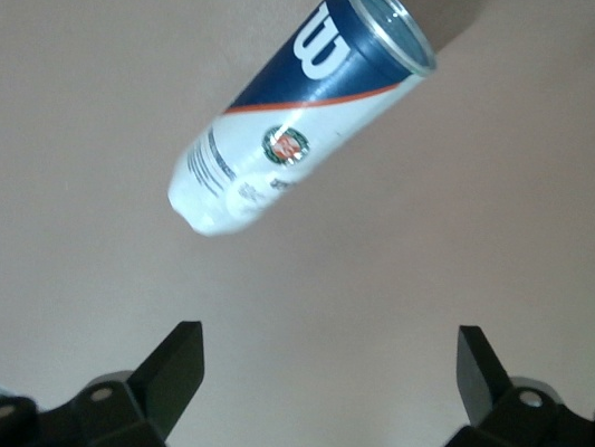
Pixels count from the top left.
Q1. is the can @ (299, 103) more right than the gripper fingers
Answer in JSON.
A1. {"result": false}

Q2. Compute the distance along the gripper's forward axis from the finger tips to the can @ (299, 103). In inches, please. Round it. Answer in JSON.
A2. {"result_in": 4}

